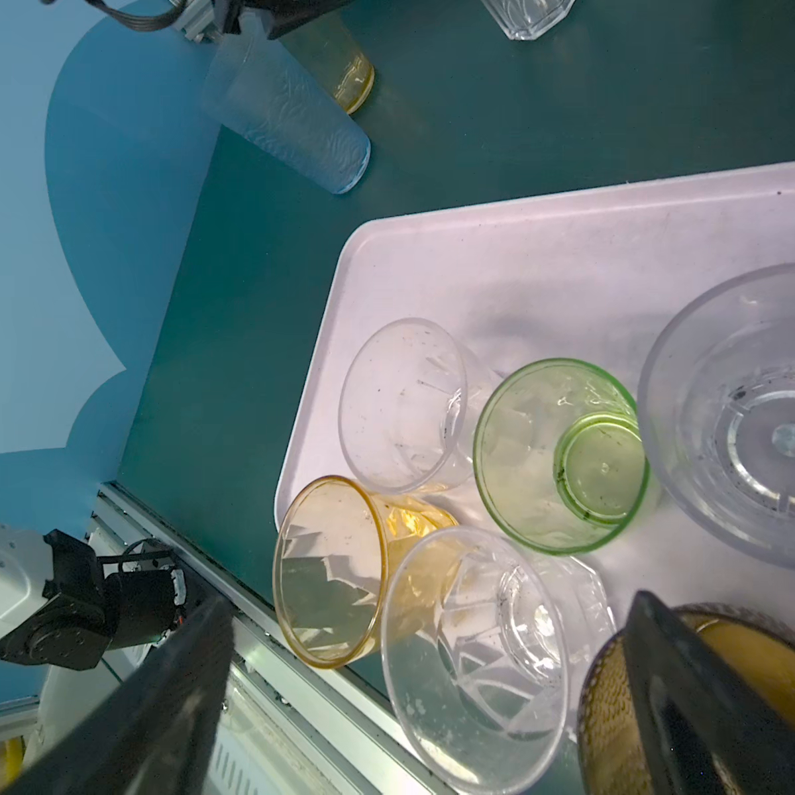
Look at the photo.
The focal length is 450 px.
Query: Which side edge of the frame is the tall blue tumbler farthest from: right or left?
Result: right
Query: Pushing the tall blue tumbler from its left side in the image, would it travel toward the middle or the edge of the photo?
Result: the middle
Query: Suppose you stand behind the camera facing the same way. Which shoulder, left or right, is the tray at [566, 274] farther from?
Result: left
